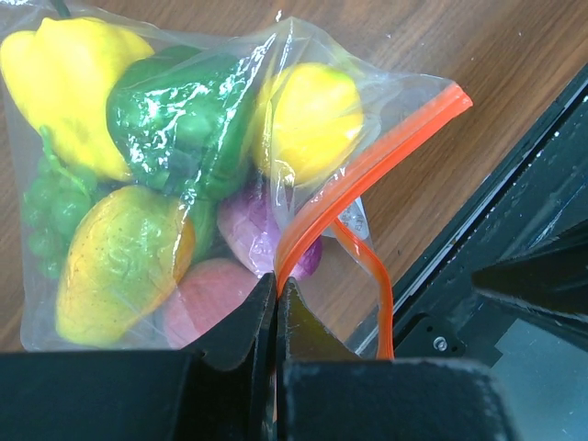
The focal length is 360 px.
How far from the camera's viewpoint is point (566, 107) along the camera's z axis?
33.1 centimetres

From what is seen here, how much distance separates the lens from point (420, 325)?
1.137 feet

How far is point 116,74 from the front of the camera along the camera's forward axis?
0.188 m

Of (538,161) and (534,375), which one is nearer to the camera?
(538,161)

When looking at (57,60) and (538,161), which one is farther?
(538,161)

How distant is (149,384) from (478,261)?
368mm

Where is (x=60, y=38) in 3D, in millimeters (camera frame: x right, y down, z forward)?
(-122, -94, 180)

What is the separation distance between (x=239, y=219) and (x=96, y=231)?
0.082m

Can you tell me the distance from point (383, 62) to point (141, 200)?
21.1cm

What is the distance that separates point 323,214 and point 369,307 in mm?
227

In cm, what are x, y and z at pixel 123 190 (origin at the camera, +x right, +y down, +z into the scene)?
(-10.4, -1.9, 20.9)

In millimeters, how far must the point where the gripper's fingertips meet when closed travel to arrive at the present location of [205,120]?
105

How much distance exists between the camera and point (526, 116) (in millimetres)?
324

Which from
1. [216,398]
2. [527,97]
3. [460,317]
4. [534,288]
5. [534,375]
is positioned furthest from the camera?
[534,375]

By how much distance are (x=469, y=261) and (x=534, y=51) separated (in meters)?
0.195

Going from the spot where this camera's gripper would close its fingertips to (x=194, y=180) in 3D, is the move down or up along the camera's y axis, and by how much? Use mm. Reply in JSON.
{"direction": "up", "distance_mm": 50}

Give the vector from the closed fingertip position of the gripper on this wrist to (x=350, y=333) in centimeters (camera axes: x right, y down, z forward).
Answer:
(5.6, 7.9, 19.0)

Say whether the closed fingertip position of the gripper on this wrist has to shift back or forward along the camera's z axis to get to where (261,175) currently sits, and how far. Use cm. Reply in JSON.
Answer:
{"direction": "forward", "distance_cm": 8.3}

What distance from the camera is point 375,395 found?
0.103ft

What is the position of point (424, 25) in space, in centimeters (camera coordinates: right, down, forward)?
(10.0, -15.9, 28.5)

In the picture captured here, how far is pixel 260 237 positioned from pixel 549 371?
38.5 centimetres

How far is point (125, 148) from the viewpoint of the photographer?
0.199m

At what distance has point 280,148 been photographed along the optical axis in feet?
0.722

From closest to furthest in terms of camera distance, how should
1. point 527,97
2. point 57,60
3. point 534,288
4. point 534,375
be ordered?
point 534,288, point 57,60, point 527,97, point 534,375

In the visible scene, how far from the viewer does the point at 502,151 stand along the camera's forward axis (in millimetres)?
327

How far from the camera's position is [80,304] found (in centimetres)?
20.6

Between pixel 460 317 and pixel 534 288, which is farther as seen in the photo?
pixel 460 317
